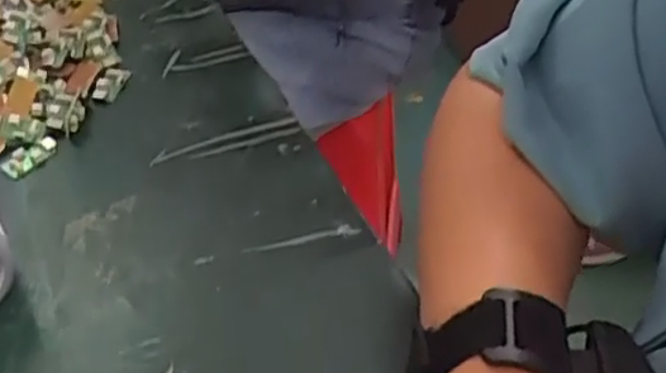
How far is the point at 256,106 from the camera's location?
18.44 inches

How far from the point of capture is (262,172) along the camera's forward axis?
0.438 metres

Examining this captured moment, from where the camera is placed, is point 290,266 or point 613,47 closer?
point 613,47

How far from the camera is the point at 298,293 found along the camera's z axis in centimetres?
37.8

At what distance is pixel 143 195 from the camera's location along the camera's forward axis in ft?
1.369

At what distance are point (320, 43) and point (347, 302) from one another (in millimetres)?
474

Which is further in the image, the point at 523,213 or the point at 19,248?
the point at 19,248

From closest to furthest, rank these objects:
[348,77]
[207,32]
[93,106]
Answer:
[93,106], [207,32], [348,77]

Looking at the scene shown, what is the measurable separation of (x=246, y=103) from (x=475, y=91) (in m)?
0.142

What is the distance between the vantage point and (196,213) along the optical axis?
412 millimetres

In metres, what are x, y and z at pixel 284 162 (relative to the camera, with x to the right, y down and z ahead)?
(-0.027, -0.013, 0.442)

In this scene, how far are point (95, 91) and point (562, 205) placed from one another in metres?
0.276

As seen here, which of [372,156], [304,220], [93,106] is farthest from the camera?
[372,156]

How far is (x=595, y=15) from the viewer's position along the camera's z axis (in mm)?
335

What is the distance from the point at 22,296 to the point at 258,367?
11.9cm

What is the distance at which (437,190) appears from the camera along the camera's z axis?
0.370 metres

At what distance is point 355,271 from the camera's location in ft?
1.257

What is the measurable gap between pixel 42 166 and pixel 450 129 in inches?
8.73

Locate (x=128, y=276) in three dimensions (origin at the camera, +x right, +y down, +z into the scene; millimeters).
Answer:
(-99, 43, 379)

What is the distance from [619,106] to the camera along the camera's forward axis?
0.334 meters

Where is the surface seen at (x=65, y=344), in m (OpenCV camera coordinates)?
(-0.121, 0.072, 0.351)

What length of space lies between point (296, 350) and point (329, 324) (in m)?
0.020

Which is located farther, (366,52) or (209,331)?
(366,52)
